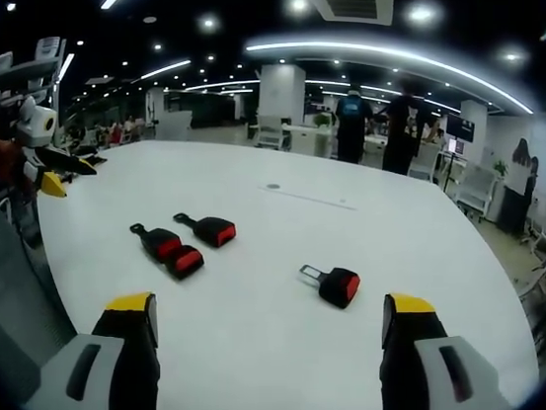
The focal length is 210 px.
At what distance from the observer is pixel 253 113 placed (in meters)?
5.414

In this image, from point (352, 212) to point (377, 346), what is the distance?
37.6cm

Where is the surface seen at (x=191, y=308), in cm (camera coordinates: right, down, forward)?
(-10.0, 12.8, 22.1)

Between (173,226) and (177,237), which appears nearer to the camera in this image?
(177,237)

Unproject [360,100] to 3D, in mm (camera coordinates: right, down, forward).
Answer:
(1243, -1459, 2483)

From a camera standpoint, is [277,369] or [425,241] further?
[425,241]

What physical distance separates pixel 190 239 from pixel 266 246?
0.141 metres

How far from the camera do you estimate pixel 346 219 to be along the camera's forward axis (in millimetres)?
479

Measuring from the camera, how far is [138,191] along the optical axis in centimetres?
56.4

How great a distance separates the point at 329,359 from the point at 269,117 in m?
3.280

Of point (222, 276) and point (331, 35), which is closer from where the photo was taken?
point (222, 276)

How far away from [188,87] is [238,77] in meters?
1.589

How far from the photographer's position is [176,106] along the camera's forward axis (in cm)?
524.8

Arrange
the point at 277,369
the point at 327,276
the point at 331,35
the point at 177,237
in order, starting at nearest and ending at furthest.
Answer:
the point at 277,369 → the point at 327,276 → the point at 177,237 → the point at 331,35

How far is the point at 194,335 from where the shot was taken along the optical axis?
186 mm

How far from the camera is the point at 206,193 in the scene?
57.4cm

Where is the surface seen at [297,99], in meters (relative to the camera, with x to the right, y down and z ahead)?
(0.630, -2.593, 4.662)

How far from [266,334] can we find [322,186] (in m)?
0.560

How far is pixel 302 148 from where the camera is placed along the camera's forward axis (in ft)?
10.189

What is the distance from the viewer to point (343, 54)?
11.994 ft

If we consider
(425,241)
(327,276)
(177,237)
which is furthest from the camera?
(425,241)

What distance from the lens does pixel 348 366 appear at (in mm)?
160

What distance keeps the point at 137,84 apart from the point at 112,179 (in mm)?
6364
